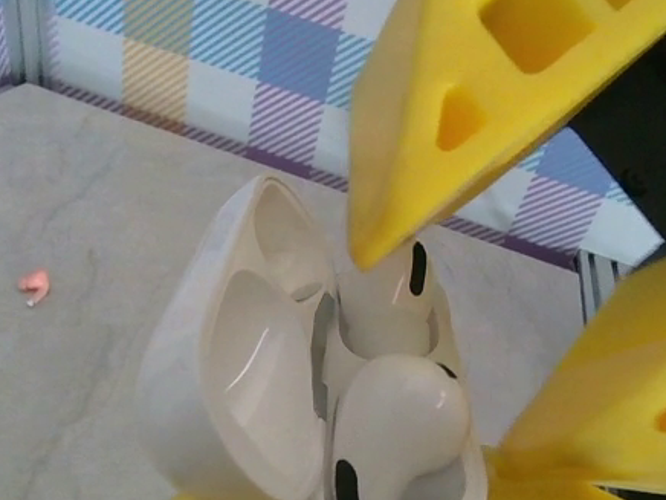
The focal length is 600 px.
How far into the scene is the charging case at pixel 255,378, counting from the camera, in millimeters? 67 millimeters.
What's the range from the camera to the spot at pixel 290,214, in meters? 0.098 meters.
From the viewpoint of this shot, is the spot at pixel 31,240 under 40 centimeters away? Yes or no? No.
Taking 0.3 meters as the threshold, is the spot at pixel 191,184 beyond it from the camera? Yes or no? Yes.
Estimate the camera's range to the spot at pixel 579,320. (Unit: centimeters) 60.6 centimeters.
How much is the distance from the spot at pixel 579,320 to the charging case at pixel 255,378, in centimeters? 60.4 centimeters.
